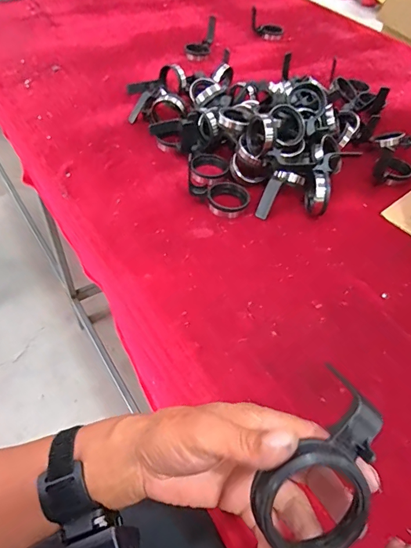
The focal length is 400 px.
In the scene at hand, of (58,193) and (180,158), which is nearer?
(58,193)

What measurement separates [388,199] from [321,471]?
58.0cm

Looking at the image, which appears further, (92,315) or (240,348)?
(92,315)

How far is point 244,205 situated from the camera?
0.651 meters

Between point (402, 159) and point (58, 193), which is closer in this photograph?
point (58, 193)

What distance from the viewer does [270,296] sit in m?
0.559

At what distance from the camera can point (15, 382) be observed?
3.697 feet

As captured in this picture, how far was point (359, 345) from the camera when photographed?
516 millimetres

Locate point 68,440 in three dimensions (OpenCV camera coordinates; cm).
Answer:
(-10.6, 12.8, 30.5)

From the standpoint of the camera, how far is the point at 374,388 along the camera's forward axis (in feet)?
1.568

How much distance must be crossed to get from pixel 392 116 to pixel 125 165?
65.4cm

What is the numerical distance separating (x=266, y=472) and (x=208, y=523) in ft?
0.876

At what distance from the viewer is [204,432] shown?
247 mm

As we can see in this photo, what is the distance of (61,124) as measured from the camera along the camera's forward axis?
777mm

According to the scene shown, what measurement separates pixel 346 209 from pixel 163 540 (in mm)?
563

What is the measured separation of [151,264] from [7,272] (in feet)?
3.354

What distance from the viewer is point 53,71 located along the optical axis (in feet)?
3.061

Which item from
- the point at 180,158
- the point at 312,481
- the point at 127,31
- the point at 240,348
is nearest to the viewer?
the point at 312,481

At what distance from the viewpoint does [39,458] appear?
0.306m

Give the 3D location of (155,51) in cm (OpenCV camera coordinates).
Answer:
(-13.4, -60.0, 106.6)

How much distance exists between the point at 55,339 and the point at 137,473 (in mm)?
1004

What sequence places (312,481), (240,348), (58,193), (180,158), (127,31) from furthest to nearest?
(127,31)
(180,158)
(58,193)
(240,348)
(312,481)

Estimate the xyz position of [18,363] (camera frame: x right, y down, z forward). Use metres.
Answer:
(-0.544, 0.262, 1.154)
